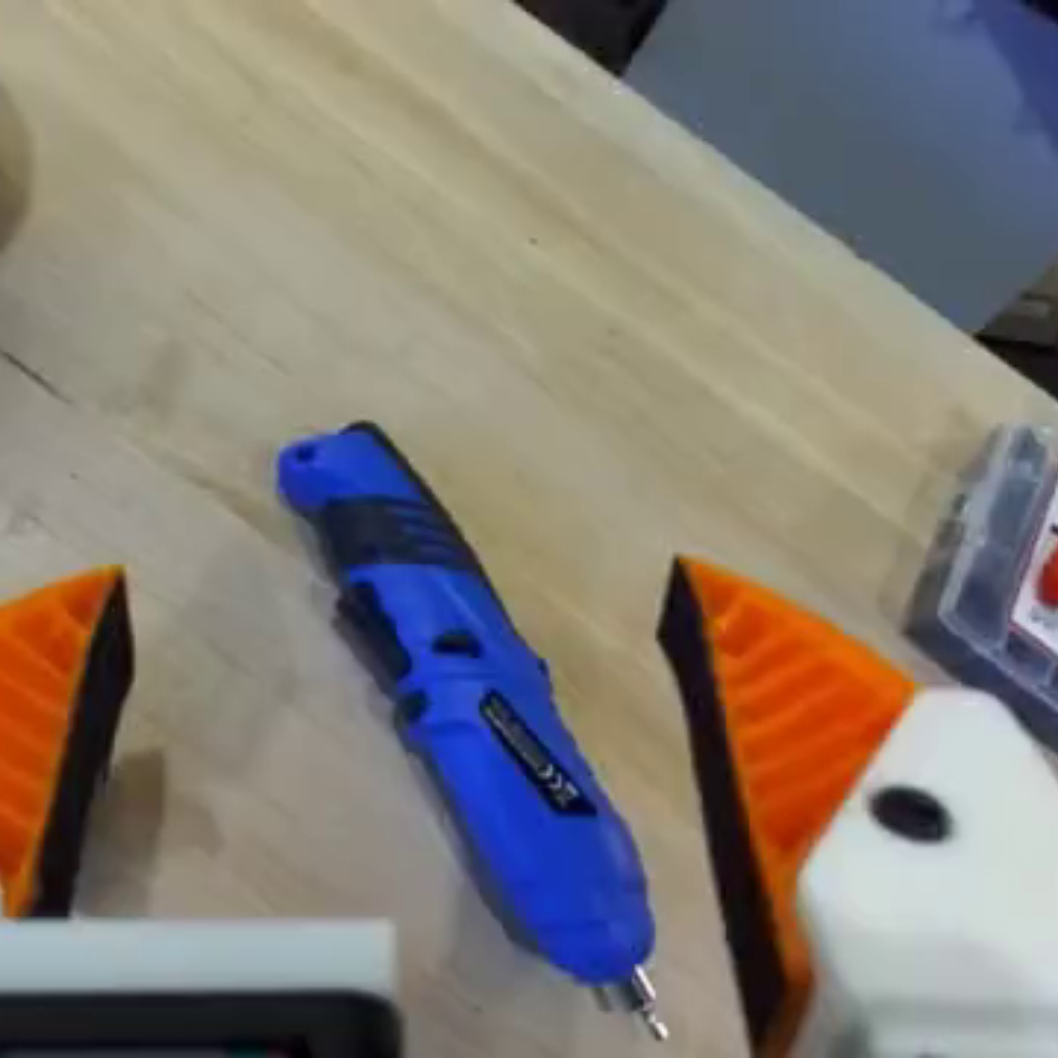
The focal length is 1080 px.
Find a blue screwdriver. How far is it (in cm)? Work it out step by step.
Pixel: (462, 674)
Opposite edges: (427, 768), (554, 701)
Size in the image = sqrt((554 - 427)^2 + (768 - 701)^2) = 144 px
Physical size ≈ 4.8 cm
Depth = focal length * physical size / size in the image = 1080 * 4.8 / 144 = 36.0 cm
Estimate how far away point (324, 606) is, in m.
0.391
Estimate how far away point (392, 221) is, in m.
0.467
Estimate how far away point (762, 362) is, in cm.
50.1
